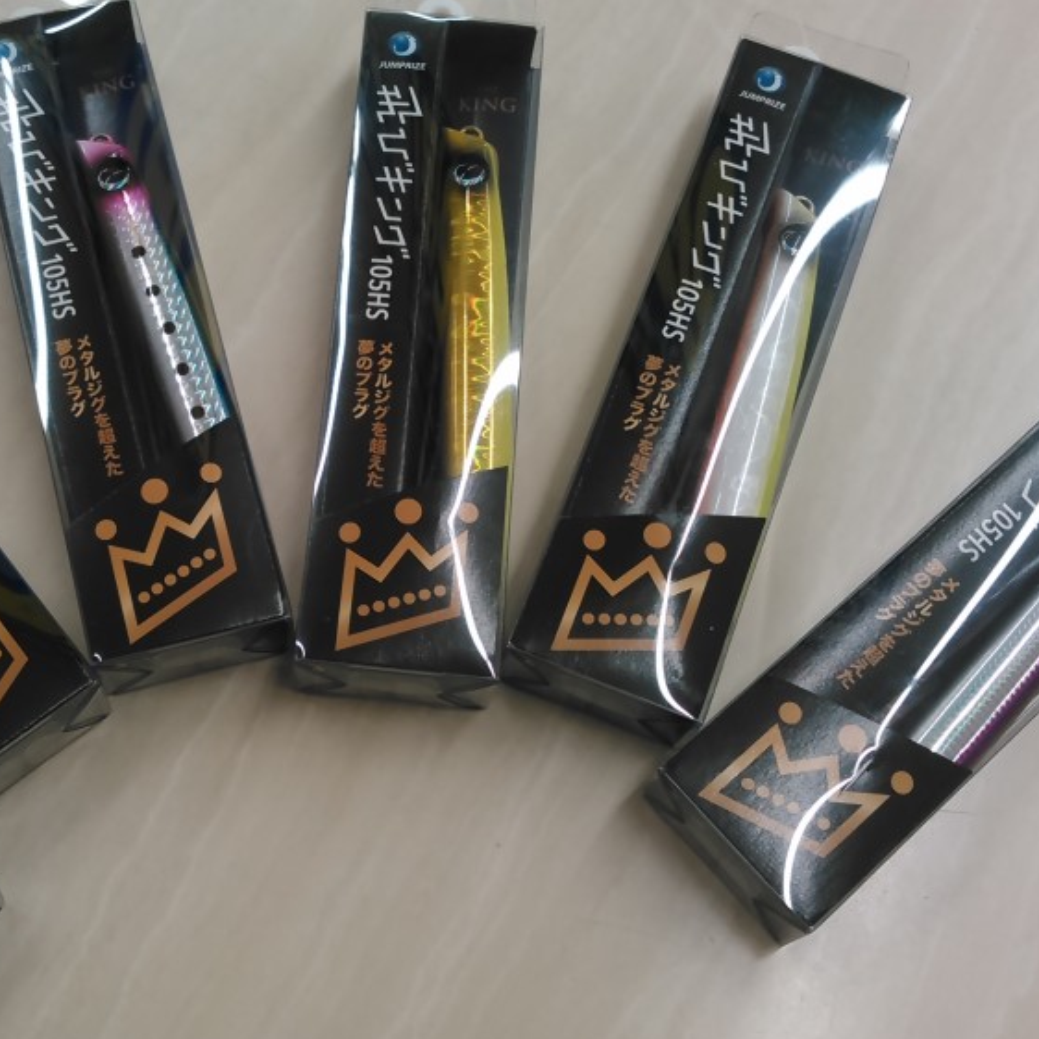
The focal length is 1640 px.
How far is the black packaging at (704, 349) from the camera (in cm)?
38.7
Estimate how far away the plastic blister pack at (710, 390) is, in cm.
38.7
